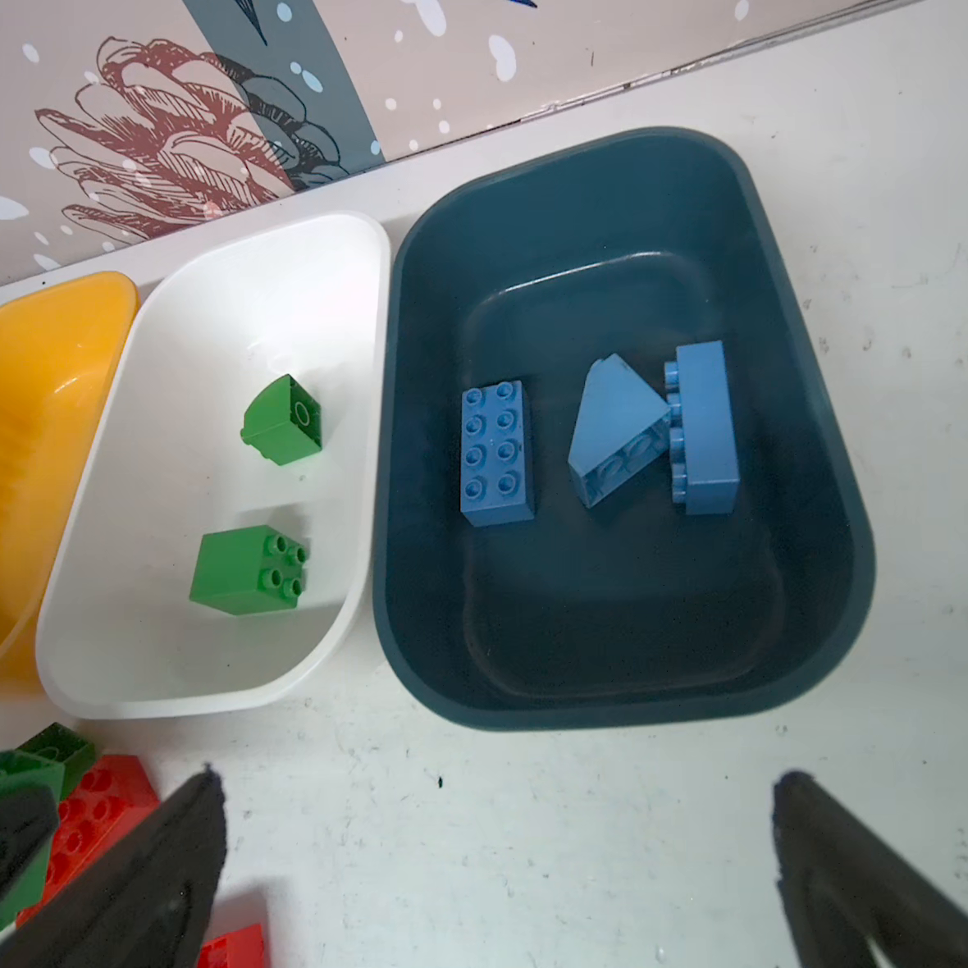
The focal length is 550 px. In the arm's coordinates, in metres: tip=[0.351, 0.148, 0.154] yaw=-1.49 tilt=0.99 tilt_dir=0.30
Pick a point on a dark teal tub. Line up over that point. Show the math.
Dark teal tub: at (824, 527)
Spot straight below the gripper: (609, 798)
Error right in the image ≈ 0.085 m
Error up in the image ≈ 0.074 m
Image right, in the arm's axes = (cos(yaw), sin(yaw)) = (cos(-1.49), sin(-1.49)) = (0.081, -0.997)
Image up, in the arm's axes = (-sin(yaw), cos(yaw)) = (0.997, 0.081)
Move = error right × image right + error up × image up = 0.085 × (0.081, -0.997) + 0.074 × (0.997, 0.081) = (0.081, -0.079) m
New position = tip + move = (0.351, 0.148) + (0.081, -0.079) = (0.432, 0.069) m
Length of the move = √(0.081² + (-0.079)²) = 0.113 m
Lined up to begin with (within 0.02 m)? 0.113 ≥ 0.02, so no
